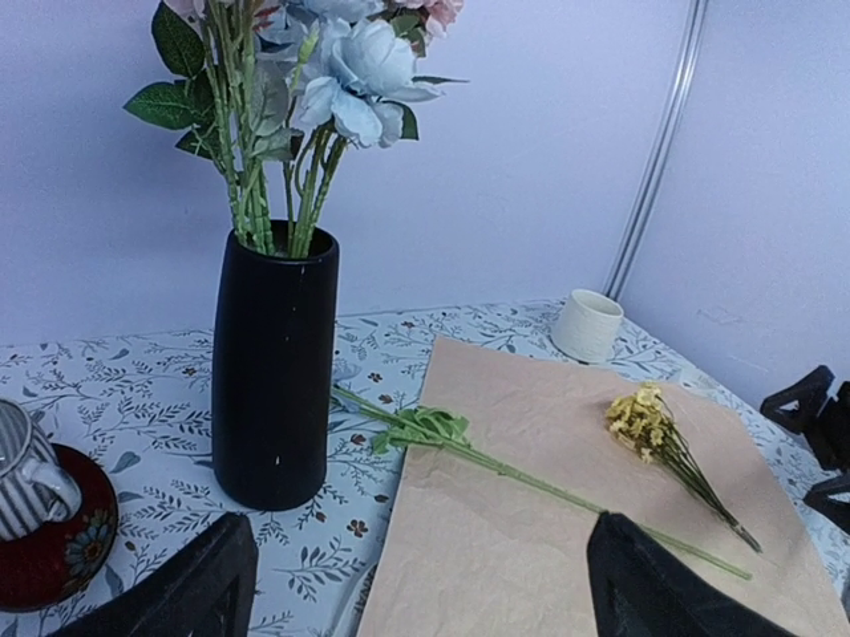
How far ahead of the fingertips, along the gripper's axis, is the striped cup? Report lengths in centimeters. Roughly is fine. 8
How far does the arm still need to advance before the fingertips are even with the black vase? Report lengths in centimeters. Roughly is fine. 16
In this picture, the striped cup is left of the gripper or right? left
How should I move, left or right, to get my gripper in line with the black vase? left
